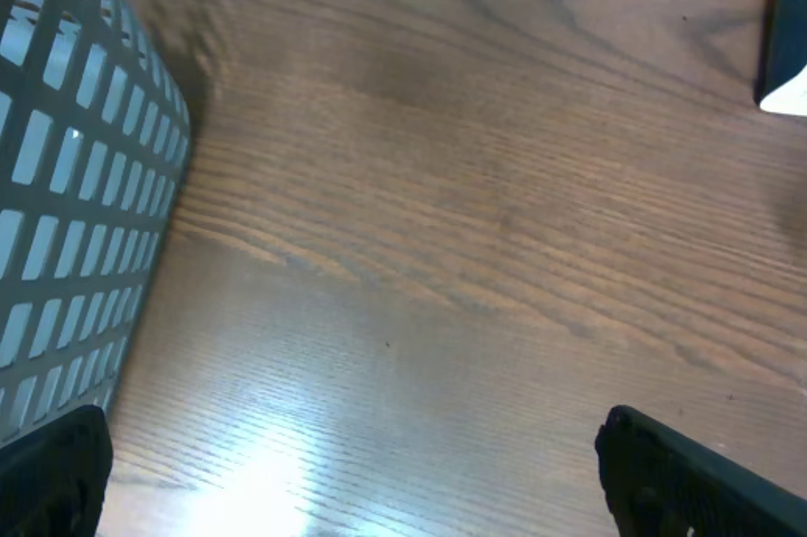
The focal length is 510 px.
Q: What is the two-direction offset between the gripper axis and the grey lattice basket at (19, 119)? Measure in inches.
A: 4.4 inches to the left, 1.6 inches up
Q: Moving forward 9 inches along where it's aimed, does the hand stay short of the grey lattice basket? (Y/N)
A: N
